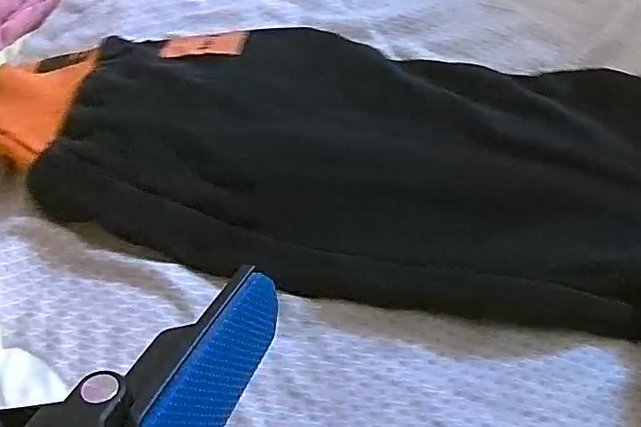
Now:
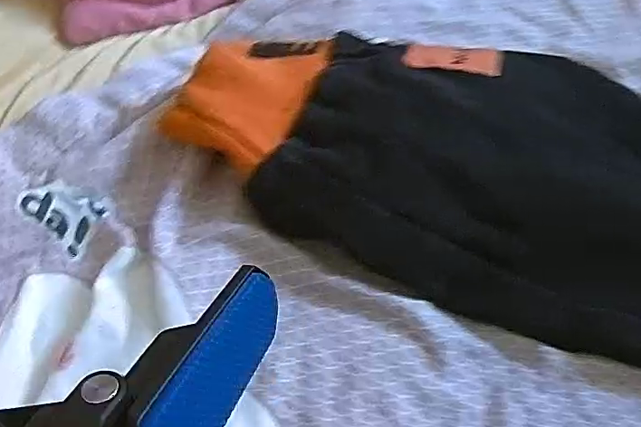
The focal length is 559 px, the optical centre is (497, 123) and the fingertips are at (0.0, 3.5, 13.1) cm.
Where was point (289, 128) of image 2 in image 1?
[58, 128]
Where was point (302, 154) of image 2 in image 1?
[67, 148]
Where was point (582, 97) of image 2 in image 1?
[314, 61]
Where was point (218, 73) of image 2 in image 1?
[6, 91]
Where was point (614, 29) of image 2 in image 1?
out of view
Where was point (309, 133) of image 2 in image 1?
[72, 129]
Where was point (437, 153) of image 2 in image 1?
[178, 130]
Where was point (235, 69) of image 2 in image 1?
[19, 84]
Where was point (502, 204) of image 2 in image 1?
[235, 169]
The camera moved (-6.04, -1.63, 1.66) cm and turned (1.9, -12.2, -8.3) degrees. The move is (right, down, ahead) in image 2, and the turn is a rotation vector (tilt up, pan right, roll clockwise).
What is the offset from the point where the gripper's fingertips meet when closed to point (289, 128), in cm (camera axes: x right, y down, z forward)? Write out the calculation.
Same point in image 1: (58, 128)
Lens distortion: too large to triangulate
Estimated depth ≈ 19.2 cm
Right of the camera ≈ -7.5 cm
Down from the camera ≈ 0.2 cm
Offset = (right, down, depth) - fingertips = (-7.5, 0.2, 19.2) - (0.0, 3.5, 13.1) = (-7.5, -3.3, 6.1) cm
Is that point where the fingertips would close? no
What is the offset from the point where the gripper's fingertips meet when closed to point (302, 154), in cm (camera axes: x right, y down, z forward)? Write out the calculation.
Same point in image 1: (67, 148)
Lens distortion: too large to triangulate
Estimated depth ≈ 18.3 cm
Right of the camera ≈ -6.7 cm
Down from the camera ≈ 1.1 cm
Offset = (right, down, depth) - fingertips = (-6.7, 1.1, 18.3) - (0.0, 3.5, 13.1) = (-6.7, -2.4, 5.2) cm
Is that point where the fingertips would close? no
